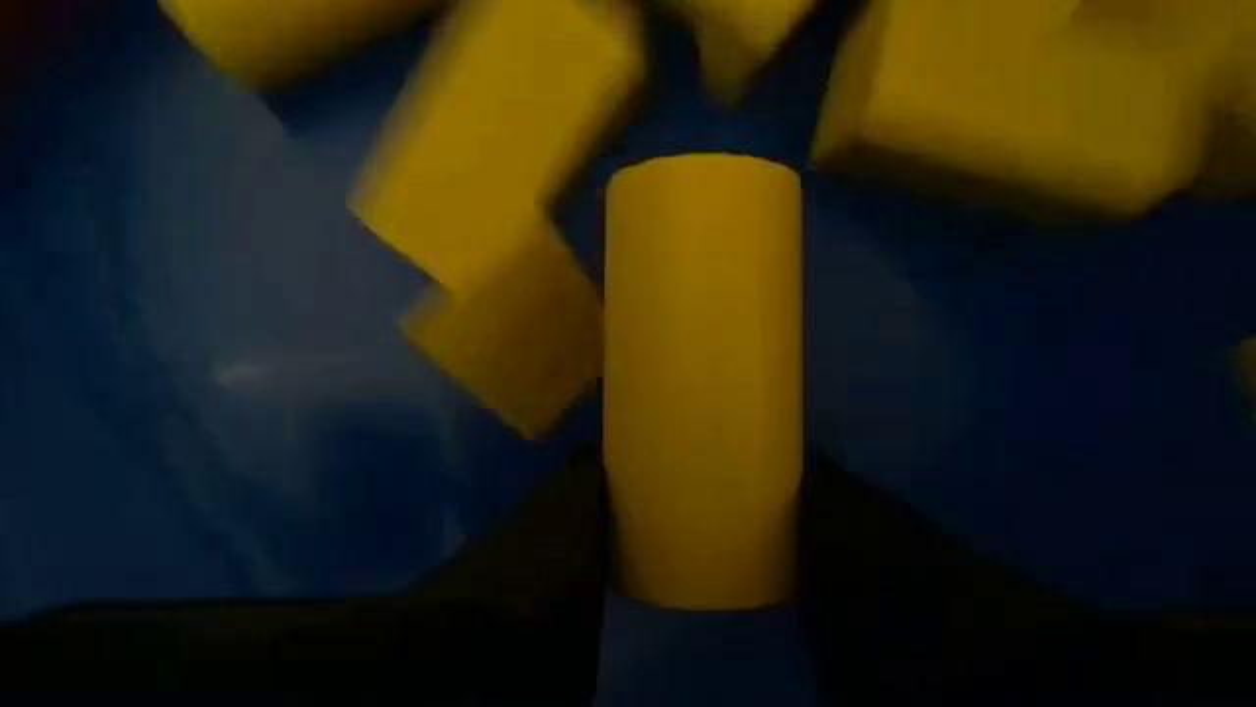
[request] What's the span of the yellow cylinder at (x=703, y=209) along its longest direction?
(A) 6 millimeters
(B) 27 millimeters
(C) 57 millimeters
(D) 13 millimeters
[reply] C
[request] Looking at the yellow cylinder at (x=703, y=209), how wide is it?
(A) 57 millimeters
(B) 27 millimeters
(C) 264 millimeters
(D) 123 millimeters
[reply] B
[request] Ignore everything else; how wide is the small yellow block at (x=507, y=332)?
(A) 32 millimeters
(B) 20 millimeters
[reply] A
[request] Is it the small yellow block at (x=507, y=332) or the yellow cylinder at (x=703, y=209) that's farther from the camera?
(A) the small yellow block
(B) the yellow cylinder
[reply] A
